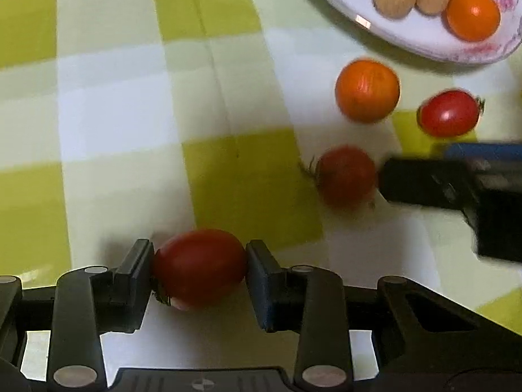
When the red tomato at x=198, y=265 is spotted before the small orange fruit at x=368, y=89 during a straight side-to-side glance across the photo, toward which side, left or right, is the glance moving?

right

A mislabeled point sits on the plum tomato at x=343, y=176 although it was supposed to mark the red tomato at x=198, y=265. Is the mistake an offset to the left or right?

right

Say someone nudges the plum tomato at x=343, y=176 straight away from the middle of the picture. Would it slide left or right?

right

In photo terms, if a rope tied to the small orange fruit at x=368, y=89 is pulled rightwards, does the small orange fruit at x=368, y=89 move toward the centre or away from the centre?

away from the centre

